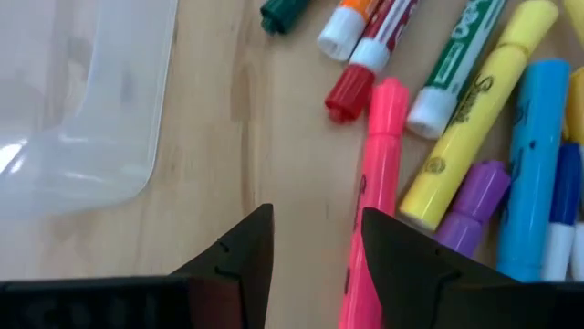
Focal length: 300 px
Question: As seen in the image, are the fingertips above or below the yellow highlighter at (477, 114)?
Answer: Below.

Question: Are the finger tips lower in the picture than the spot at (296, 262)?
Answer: No.

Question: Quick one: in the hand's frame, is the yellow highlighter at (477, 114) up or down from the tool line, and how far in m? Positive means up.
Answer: 0.03

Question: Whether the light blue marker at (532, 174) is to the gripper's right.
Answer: Yes.

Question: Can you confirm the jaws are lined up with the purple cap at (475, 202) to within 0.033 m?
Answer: No.

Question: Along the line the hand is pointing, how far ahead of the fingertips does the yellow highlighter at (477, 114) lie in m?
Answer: 0.04

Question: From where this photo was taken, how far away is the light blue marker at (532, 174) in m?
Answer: 0.13

